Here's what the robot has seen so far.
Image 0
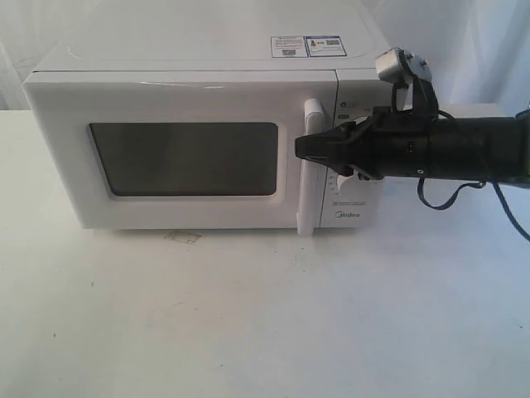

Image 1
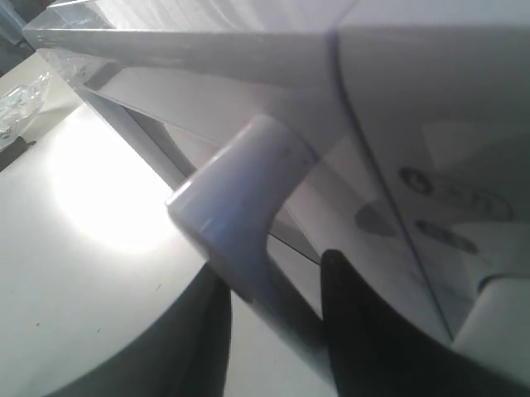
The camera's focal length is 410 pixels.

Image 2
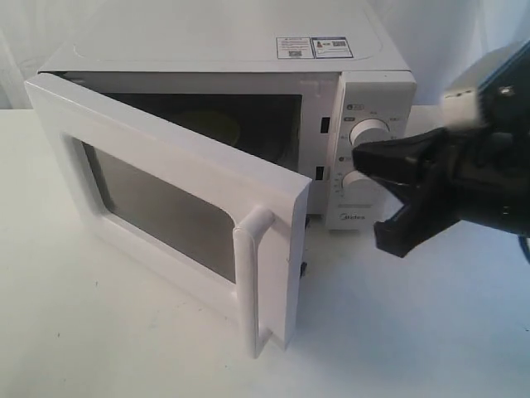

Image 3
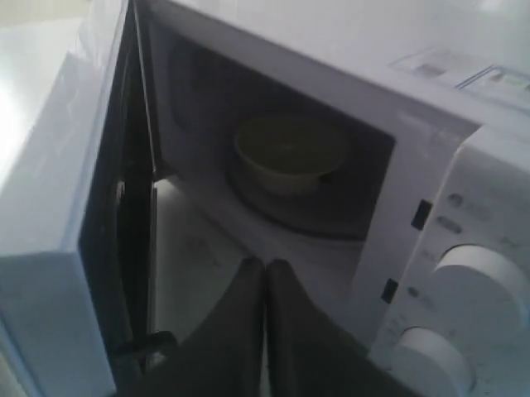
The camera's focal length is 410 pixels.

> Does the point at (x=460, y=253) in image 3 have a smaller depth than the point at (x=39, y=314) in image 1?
Yes
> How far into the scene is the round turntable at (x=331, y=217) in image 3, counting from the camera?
Around 0.403 meters
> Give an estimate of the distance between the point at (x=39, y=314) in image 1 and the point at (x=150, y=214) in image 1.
Around 0.159 meters
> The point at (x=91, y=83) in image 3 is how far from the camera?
Around 0.197 meters
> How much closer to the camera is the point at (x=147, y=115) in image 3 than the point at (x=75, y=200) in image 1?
0.200 meters
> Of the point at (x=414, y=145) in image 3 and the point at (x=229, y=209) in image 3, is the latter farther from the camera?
Yes
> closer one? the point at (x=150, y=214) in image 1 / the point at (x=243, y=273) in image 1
The point at (x=243, y=273) in image 1
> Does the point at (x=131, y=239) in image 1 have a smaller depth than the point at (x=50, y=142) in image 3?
No
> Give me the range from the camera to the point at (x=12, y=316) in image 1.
Around 0.474 meters
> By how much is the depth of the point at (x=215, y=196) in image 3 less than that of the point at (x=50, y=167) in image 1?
0.335 meters
